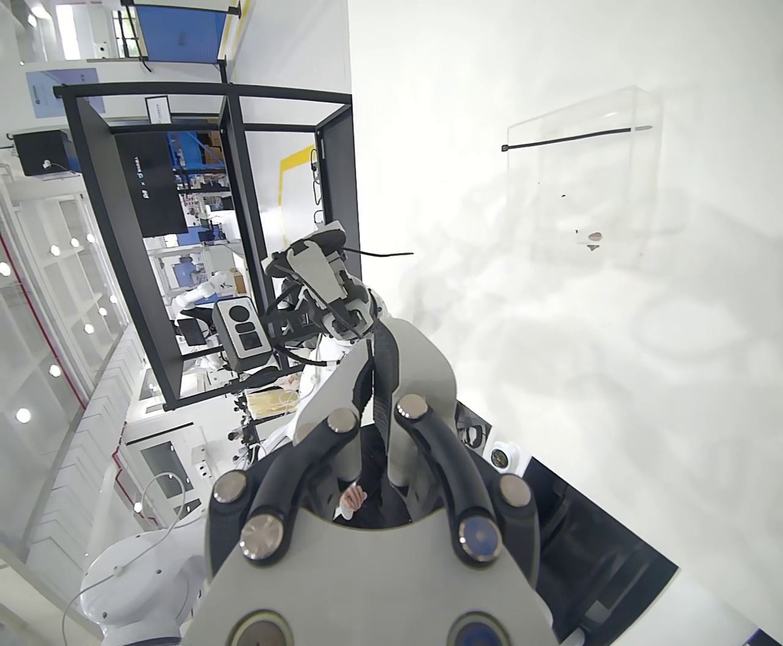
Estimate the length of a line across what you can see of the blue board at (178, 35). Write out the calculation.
Real size ≈ 72.9 cm
Edge pixels: (141, 32), (220, 39)
Size in pixels = √((220 − 141)² + (39 − 32)²) = 79 px
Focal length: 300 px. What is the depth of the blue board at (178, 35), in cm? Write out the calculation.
Depth = focal length × real size / size in pixels = 300 × 72.9 / 79 = 276.8 cm
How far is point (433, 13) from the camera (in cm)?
29.6
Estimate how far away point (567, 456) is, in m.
0.296
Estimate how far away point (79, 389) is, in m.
3.533
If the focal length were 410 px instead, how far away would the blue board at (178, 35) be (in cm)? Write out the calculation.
Depth = focal length × real size / size in pixels = 410 × 72.9 / 79 = 378.3 cm
